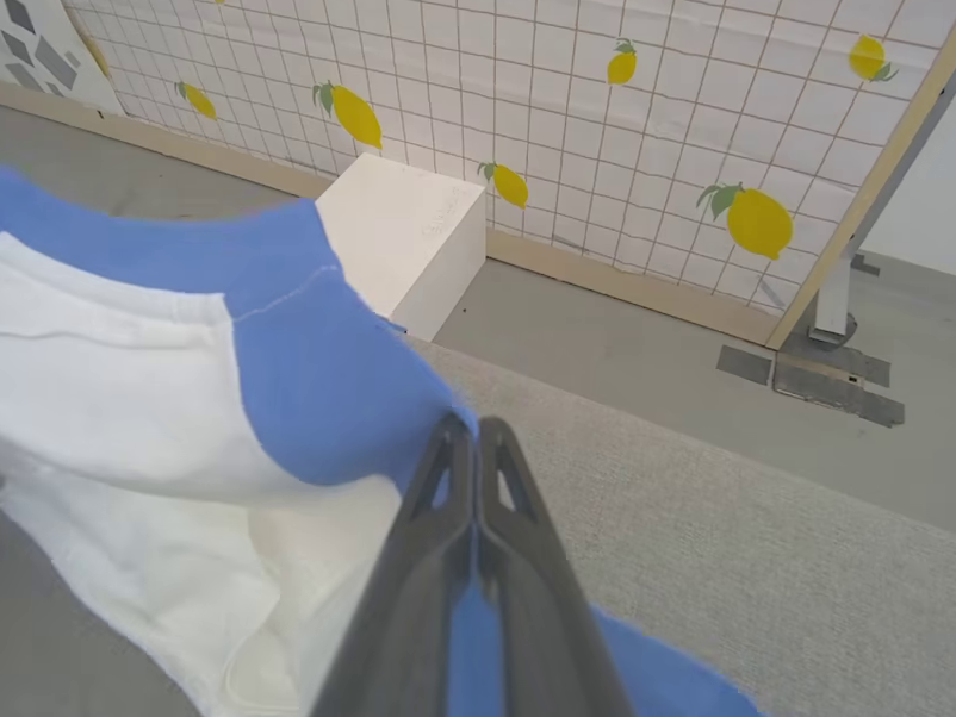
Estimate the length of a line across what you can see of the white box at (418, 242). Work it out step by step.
Real span ≈ 24.5 cm
Opposite edges: (332, 184), (472, 278)
Apparent span = sqrt((472 - 332)^2 + (278 - 184)^2) = 169 px
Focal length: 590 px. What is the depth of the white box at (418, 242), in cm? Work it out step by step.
Depth = focal length * real span / apparent span = 590 * 24.5 / 169 = 85.5 cm
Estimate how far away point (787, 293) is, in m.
0.733
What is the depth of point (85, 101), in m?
1.146
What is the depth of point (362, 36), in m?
0.745
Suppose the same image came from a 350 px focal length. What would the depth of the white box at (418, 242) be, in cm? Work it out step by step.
Depth = focal length * real span / apparent span = 350 * 24.5 / 169 = 50.7 cm
